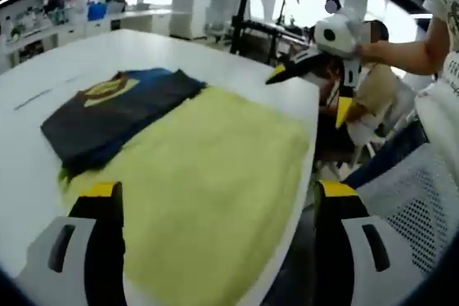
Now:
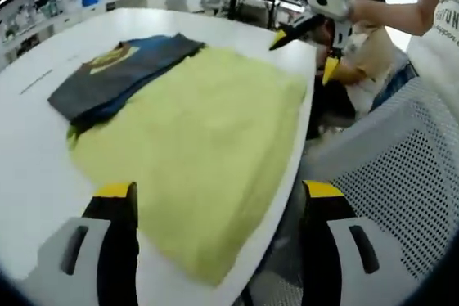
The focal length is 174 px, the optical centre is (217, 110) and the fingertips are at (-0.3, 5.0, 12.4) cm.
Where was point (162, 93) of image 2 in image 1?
[160, 141]
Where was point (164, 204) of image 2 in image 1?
[161, 258]
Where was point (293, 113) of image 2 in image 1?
[295, 169]
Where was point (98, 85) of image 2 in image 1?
[93, 122]
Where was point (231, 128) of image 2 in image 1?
[232, 187]
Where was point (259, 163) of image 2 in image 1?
[259, 226]
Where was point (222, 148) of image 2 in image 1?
[221, 211]
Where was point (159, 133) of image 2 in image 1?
[155, 190]
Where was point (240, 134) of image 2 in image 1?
[240, 195]
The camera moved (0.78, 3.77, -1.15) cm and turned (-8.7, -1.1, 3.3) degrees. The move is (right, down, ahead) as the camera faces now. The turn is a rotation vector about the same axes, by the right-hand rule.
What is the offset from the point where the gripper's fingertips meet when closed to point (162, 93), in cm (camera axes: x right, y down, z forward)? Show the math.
Match in image 1: (160, 141)
Lens distortion: too large to triangulate
Estimated depth: about 24.6 cm
Right of the camera: about -8.2 cm
Down from the camera: about -2.5 cm
Offset = (right, down, depth) - fingertips = (-8.2, -2.5, 24.6) - (-0.3, 5.0, 12.4) = (-7.9, -7.5, 12.2) cm
If I closed now, would that point be between the fingertips? no
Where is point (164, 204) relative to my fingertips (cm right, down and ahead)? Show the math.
Match in image 1: (161, 258)
Lens distortion: too large to triangulate
Estimated depth: about 13.2 cm
Right of the camera: about -4.7 cm
Down from the camera: about 8.3 cm
Offset = (right, down, depth) - fingertips = (-4.7, 8.3, 13.2) - (-0.3, 5.0, 12.4) = (-4.4, 3.3, 0.8) cm
If I closed now, would that point be between the fingertips? no
